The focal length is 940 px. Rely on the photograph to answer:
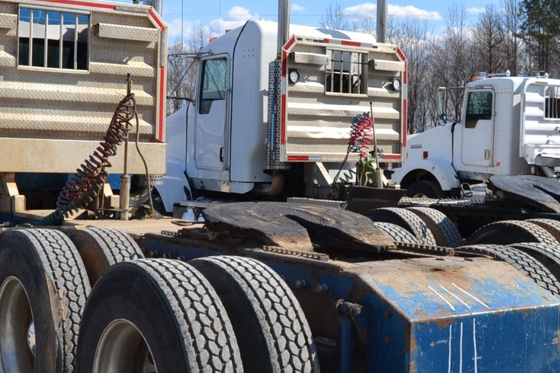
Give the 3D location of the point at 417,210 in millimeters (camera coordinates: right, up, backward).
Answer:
(1147, -206, -7864)

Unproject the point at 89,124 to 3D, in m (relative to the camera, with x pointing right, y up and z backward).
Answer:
(-1.61, 0.53, -7.89)

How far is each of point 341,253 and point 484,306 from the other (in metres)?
1.06

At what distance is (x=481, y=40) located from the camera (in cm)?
4404

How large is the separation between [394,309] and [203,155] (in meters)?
9.24

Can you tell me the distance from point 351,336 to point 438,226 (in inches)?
173

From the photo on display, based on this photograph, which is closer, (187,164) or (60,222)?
(60,222)

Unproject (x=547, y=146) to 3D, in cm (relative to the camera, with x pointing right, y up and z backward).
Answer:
(411, 61, -1451)

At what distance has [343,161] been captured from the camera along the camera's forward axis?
11.4m

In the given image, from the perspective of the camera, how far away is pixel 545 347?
3.50 metres

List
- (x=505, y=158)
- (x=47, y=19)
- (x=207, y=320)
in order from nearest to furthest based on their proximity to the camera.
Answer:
1. (x=207, y=320)
2. (x=47, y=19)
3. (x=505, y=158)

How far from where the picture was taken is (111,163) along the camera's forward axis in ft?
24.9

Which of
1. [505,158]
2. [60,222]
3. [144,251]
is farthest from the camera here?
[505,158]

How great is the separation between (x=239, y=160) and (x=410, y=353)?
27.8 ft

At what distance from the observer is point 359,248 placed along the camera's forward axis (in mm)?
4173

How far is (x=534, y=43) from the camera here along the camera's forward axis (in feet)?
150

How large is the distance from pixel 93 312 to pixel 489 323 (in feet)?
5.05

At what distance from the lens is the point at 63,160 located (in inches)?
301

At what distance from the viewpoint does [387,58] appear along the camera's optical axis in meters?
11.9

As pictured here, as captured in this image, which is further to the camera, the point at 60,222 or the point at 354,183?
the point at 354,183

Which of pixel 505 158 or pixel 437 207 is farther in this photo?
pixel 505 158

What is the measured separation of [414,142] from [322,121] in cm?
453

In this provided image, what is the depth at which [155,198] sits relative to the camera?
42.0ft
